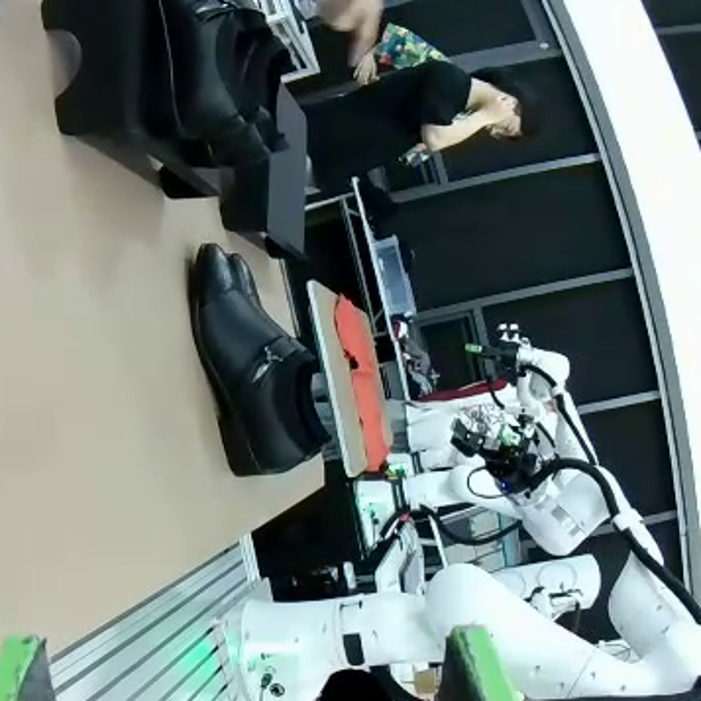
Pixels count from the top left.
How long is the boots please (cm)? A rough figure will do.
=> Estimated 27 centimeters.
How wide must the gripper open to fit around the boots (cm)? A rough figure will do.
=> I'd estimate 11 centimeters.
